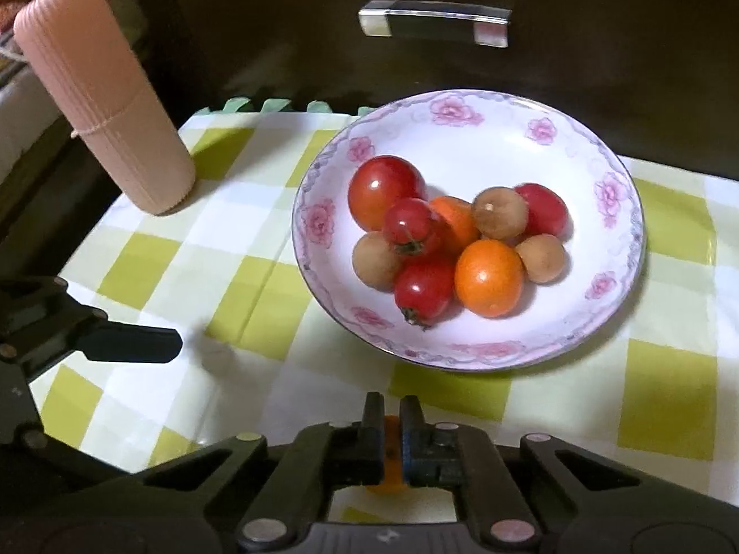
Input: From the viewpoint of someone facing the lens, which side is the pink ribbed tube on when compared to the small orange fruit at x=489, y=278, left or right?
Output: right
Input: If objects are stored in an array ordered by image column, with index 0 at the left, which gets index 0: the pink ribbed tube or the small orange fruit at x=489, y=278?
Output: the pink ribbed tube
